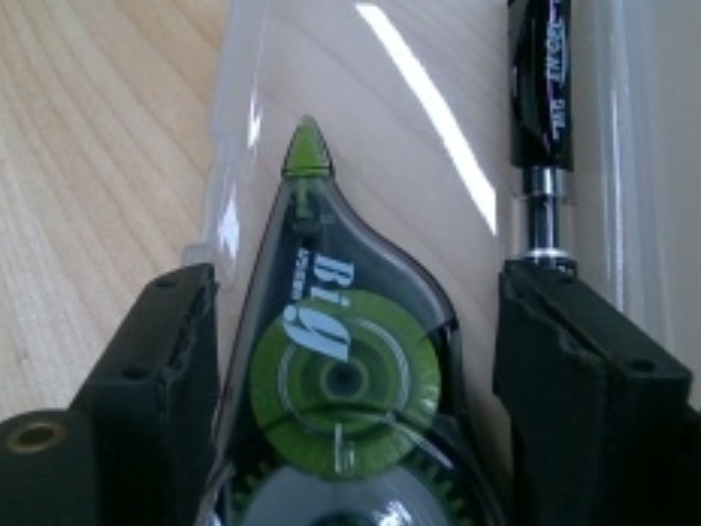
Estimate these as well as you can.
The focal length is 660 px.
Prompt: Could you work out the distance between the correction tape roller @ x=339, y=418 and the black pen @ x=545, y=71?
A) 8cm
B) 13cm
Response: A

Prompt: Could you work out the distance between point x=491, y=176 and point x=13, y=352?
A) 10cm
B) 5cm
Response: A

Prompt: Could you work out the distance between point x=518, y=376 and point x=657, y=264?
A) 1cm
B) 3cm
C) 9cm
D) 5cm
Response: D

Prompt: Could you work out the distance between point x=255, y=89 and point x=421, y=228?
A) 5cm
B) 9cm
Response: A

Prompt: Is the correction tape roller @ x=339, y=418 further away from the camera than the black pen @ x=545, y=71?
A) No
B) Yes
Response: A

